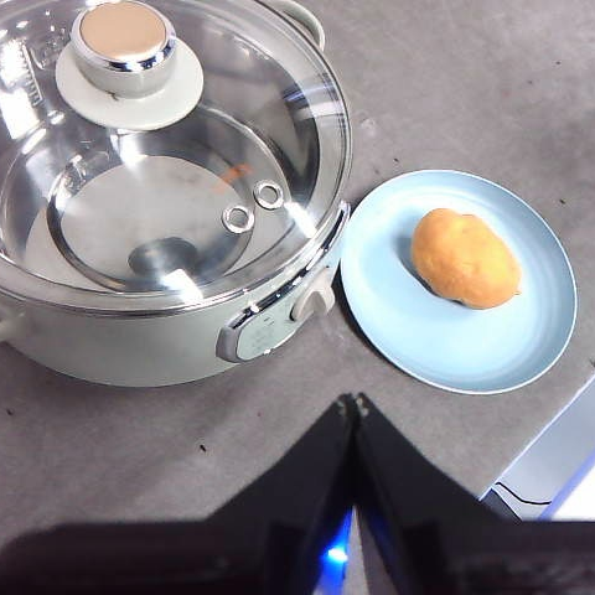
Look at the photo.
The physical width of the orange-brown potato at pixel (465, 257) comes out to 7 cm.
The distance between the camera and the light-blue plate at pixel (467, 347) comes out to 44 cm.
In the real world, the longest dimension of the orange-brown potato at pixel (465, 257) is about 9 cm.
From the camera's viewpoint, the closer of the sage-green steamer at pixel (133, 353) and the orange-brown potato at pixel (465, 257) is the sage-green steamer.
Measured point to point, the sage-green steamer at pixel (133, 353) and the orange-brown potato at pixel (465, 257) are 24 cm apart.
